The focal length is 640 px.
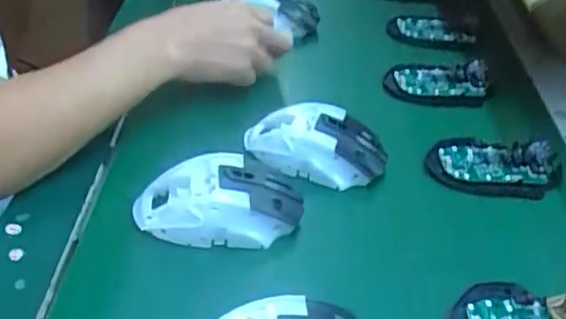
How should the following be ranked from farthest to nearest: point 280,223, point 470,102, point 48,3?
1. point 48,3
2. point 470,102
3. point 280,223

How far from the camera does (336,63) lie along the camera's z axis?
2.202ft

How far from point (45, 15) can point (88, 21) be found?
0.232 ft

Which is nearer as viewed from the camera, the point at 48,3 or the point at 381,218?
the point at 381,218

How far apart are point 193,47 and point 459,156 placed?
24.2cm

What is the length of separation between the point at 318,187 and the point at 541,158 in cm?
19.2

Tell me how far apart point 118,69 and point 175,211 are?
153 millimetres

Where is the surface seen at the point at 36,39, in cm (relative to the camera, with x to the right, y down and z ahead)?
(-42.2, -20.5, 111.5)

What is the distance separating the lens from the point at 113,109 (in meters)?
0.538

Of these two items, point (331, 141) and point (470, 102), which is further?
point (470, 102)

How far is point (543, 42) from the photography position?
0.652m

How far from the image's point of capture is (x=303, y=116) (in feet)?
1.685

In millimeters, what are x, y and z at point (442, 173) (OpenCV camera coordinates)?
(132, 11, 526)

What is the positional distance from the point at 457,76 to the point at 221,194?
0.323 metres

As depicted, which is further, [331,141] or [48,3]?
[48,3]

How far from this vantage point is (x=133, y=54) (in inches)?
20.60

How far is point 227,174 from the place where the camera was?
17.67 inches

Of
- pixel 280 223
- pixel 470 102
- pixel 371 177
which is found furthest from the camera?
pixel 470 102

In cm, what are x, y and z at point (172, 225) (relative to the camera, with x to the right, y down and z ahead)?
(-7.4, 4.4, 43.4)

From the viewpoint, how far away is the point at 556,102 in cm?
63.8

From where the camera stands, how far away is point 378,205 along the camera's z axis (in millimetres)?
512

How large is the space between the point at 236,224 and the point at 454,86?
0.308 meters

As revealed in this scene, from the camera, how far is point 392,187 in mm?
515
